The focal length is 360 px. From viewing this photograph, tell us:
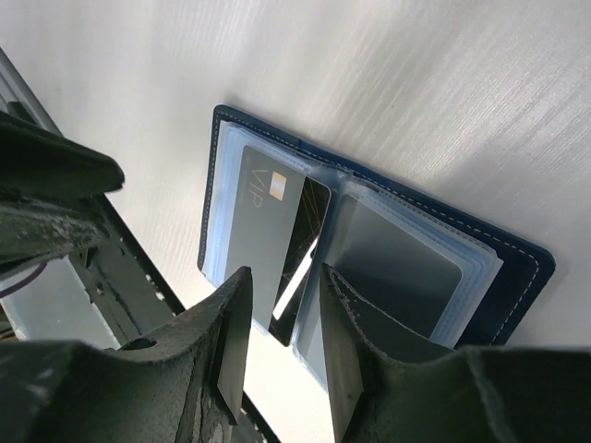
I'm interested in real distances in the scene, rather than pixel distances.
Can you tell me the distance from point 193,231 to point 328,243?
0.116m

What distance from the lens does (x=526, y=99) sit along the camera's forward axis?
104 millimetres

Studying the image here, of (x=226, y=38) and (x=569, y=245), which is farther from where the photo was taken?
(x=226, y=38)

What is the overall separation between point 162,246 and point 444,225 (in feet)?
0.679

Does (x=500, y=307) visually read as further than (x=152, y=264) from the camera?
No

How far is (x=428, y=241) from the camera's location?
0.119 meters

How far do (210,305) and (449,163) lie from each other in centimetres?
9.0

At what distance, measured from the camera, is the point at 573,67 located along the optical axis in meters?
0.095

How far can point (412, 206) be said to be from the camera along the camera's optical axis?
0.128 metres

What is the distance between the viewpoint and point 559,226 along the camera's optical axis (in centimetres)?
10.6

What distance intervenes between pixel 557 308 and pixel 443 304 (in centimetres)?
3.3

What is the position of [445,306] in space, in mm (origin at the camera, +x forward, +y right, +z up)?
(119, 49, -27)

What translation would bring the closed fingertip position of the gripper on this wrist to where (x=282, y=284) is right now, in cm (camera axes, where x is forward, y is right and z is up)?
(2.4, -0.3, -0.8)

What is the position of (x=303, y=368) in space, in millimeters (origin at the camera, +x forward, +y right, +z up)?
(196, 4, -78)

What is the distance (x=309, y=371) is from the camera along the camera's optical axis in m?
0.176

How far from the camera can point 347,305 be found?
0.330 ft

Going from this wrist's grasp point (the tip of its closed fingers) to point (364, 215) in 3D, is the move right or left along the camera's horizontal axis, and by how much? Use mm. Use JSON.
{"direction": "right", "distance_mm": 29}

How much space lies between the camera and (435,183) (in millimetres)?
126

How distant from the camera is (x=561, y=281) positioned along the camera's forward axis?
10.8 centimetres

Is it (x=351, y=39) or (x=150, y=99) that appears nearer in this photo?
(x=351, y=39)

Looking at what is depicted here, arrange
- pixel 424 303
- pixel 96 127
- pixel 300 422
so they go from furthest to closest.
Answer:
1. pixel 96 127
2. pixel 300 422
3. pixel 424 303

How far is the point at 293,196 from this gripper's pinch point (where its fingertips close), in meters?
0.033

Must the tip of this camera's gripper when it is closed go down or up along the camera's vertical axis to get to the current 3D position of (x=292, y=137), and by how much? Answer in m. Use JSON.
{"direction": "up", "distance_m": 0.059}

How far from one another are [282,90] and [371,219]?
0.072 meters

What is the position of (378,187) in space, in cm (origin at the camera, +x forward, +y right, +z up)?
(13.6, 3.1, 1.4)

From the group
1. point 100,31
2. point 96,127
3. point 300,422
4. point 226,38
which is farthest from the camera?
point 96,127

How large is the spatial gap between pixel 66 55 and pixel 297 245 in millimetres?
272
